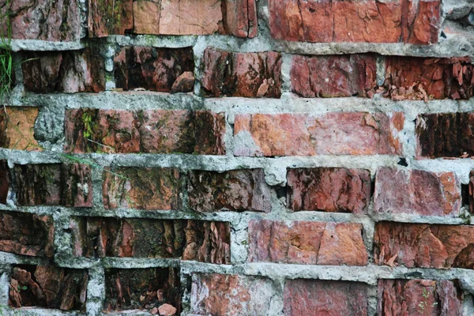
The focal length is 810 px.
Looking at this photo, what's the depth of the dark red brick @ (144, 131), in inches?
That's 48.3 in.
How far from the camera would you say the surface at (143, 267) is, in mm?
1258 mm or so.
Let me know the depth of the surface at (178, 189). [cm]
Depth: 123.0 cm.
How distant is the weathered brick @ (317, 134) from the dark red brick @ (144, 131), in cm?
Estimated: 26.2 cm.
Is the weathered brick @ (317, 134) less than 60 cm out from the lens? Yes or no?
No.
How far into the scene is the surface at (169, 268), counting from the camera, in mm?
About 1260 mm from the camera.
